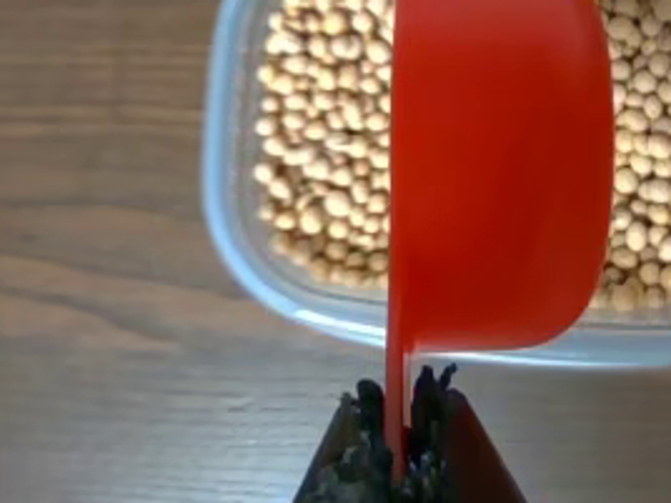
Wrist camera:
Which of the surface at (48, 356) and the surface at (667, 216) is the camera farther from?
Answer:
the surface at (48, 356)
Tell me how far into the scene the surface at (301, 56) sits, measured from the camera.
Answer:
~227 millimeters
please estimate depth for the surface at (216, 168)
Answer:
~223 millimeters
